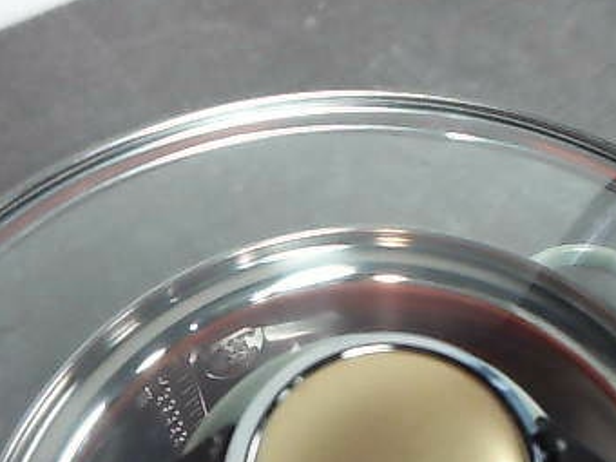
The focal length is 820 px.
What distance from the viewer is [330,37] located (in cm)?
64.0

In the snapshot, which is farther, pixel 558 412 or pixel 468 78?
pixel 468 78

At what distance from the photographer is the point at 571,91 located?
1.907ft

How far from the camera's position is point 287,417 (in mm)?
111

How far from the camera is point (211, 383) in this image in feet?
0.591

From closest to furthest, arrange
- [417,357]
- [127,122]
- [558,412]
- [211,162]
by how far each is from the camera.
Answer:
[417,357] < [558,412] < [211,162] < [127,122]

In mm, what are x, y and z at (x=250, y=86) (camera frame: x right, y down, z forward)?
(-40, -104, 606)

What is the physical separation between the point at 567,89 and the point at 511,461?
1.704 feet

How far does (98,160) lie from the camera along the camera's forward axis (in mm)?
194

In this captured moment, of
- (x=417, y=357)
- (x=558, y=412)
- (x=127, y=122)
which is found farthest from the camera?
(x=127, y=122)

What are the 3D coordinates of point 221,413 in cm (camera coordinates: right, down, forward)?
(-1.5, 3.3, 14.8)

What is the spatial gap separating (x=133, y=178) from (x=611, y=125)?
1.448ft

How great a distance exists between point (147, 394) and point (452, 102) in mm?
99

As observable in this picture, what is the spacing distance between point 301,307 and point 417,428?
78 millimetres

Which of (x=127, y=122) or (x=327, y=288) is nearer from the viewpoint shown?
(x=327, y=288)

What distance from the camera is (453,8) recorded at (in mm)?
654

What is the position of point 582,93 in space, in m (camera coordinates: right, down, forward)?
(0.195, -0.099, 0.579)

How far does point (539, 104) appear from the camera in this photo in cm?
57.5

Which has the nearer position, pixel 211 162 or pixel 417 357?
pixel 417 357

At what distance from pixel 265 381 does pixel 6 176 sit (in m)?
0.475

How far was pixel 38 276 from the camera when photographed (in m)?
0.188

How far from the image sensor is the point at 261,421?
0.368 ft

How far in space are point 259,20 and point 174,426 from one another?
52.4cm
